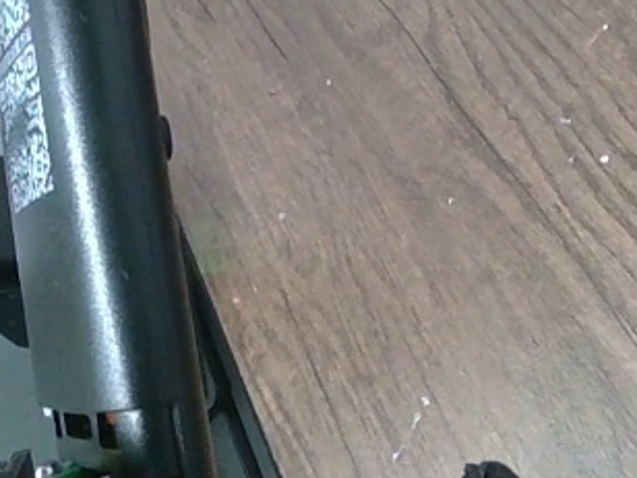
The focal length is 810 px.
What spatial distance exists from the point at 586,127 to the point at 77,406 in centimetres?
29.1

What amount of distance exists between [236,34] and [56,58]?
0.43 metres

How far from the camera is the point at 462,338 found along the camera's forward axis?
361 mm

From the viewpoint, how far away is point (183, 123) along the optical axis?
0.53 metres

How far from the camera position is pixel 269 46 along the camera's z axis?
0.49 meters

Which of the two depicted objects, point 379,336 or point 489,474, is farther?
point 379,336

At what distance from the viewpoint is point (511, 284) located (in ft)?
1.15

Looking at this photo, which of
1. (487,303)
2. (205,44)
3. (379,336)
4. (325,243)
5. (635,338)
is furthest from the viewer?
(205,44)

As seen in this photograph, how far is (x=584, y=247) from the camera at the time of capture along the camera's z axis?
334 mm

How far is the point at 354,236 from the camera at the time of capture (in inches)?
16.31

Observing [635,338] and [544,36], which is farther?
[544,36]

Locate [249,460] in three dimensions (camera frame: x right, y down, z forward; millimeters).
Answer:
(-37, 116, 424)

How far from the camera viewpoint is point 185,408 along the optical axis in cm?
10.0

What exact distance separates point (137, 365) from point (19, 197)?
2.9 cm

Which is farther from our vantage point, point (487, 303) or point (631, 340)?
point (487, 303)

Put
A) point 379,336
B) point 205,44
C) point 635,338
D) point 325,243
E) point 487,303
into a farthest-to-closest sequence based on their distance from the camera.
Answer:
point 205,44, point 325,243, point 379,336, point 487,303, point 635,338

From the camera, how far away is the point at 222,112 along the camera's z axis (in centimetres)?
51.0

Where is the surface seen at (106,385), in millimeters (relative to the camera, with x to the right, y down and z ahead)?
(-26, 18, 98)

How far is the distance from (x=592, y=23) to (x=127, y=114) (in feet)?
0.99

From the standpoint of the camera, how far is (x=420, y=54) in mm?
414

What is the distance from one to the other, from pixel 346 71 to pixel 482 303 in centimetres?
15.9

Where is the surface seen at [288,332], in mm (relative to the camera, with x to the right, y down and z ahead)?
(-16, 49, 429)

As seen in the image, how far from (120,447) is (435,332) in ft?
0.93
